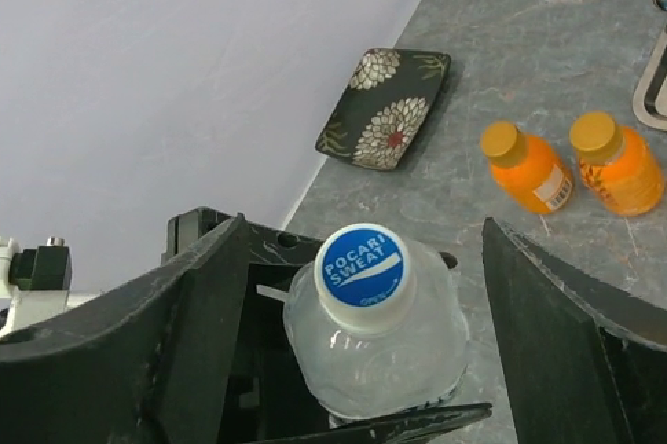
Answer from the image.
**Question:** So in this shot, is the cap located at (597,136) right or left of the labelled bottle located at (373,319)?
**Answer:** Right

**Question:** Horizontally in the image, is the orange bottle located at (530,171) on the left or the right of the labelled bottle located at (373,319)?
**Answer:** Right

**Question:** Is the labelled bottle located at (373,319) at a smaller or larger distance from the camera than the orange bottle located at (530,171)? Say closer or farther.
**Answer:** Closer

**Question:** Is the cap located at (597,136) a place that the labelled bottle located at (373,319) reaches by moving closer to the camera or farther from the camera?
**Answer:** Farther

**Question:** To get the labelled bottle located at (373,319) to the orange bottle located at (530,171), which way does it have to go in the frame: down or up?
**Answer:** Up

